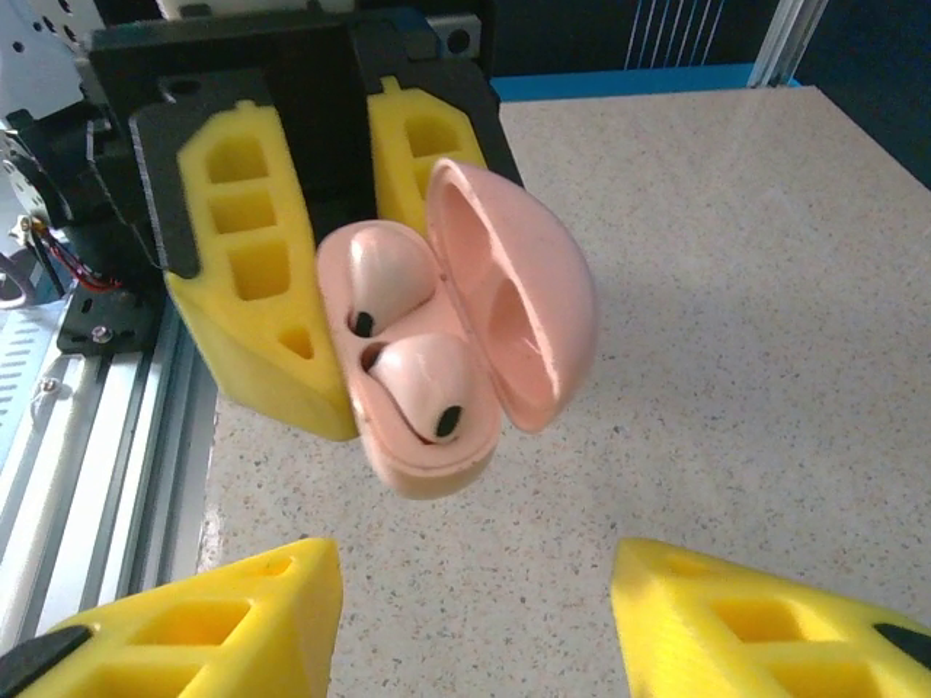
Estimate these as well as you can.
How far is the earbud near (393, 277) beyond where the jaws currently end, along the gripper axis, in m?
Around 0.017 meters.
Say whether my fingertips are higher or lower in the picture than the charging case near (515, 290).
Lower.
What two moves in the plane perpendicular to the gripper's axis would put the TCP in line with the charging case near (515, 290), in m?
Right by 0.006 meters / up by 0.043 meters.
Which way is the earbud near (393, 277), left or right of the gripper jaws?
Left.
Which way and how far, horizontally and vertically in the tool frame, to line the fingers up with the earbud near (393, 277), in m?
Left by 0.013 meters / up by 0.044 meters.
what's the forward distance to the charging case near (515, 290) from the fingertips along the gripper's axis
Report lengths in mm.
Around 13 millimeters.
